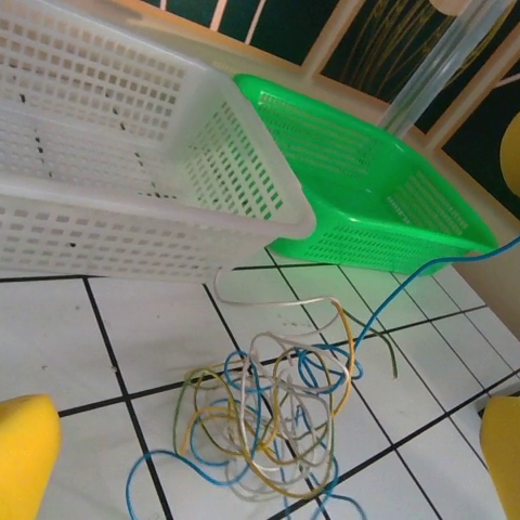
(1) how much distance between gripper fingers and the white basket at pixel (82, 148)
I need it in m.
Solution: 0.391 metres
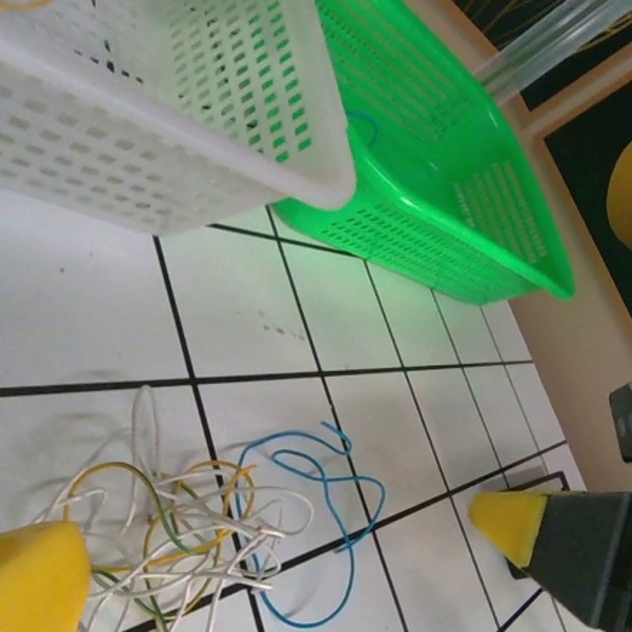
(2) how much distance between gripper fingers and the white basket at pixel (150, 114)
I need it in m.
Solution: 0.155 metres
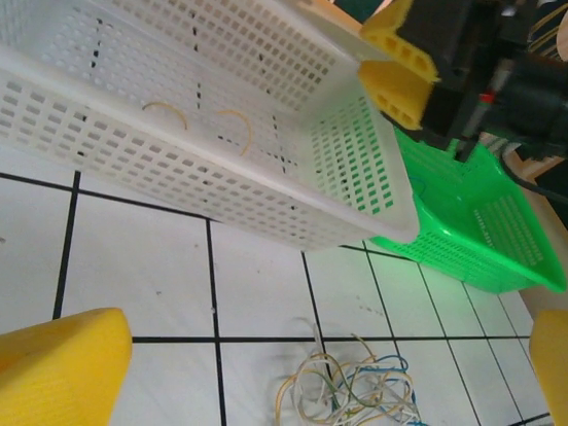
(3) how much distance between gripper fingers and the white basket at pixel (117, 22)
I need it in m.
Solution: 0.409 metres
